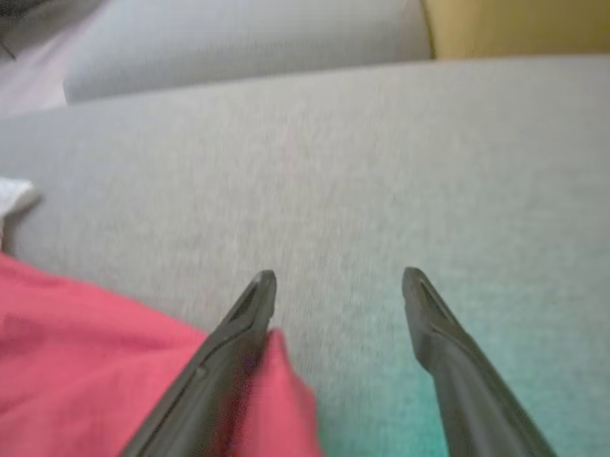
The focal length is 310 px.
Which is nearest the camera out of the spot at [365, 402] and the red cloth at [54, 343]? spot at [365, 402]
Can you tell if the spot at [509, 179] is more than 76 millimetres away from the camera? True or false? true
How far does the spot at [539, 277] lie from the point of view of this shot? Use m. 0.126
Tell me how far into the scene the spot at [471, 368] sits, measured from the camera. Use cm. 6.5
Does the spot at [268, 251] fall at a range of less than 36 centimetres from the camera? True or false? true
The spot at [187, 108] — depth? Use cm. 27.1
